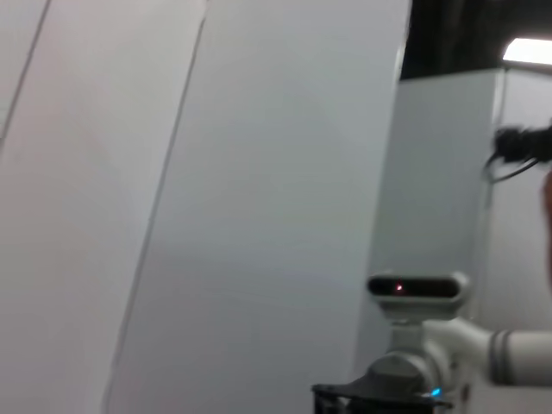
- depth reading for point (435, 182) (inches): 54.5
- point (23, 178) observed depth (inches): 25.1
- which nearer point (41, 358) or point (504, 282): point (41, 358)
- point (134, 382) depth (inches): 35.2
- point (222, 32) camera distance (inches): 40.5
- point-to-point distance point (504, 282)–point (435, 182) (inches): 11.8
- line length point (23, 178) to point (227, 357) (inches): 17.1
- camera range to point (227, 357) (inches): 34.6
